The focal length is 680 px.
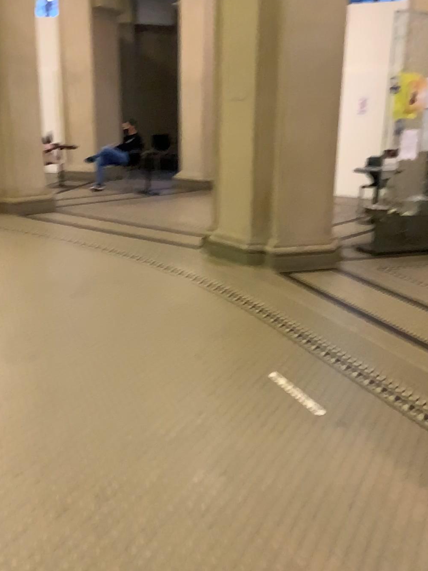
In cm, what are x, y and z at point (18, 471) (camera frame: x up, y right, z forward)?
(-77, -81, 282)

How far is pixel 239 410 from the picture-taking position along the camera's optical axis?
11.2 feet

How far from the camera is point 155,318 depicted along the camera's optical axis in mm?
4786

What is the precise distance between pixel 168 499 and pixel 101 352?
166 cm

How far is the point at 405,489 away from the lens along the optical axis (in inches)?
107

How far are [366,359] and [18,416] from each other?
2060 millimetres

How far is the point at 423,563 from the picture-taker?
7.40 feet

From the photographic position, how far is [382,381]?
3.80 metres

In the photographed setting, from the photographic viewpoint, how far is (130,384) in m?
3.70

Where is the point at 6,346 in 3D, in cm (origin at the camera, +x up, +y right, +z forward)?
(-38, -128, 421)

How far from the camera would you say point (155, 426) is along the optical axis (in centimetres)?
324

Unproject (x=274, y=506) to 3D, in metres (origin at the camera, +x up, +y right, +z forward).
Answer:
(-0.85, 0.23, 2.58)

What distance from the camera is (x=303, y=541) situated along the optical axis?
2.37 m

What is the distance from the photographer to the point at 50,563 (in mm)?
2246
